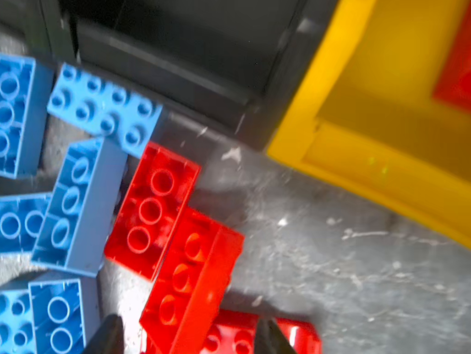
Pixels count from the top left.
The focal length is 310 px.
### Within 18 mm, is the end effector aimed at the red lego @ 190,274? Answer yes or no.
No.

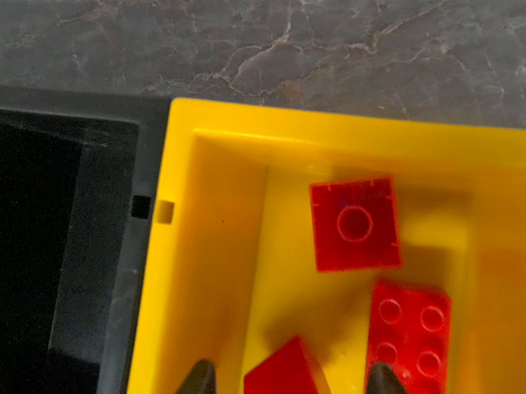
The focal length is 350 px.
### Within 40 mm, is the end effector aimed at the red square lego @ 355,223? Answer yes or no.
Yes.

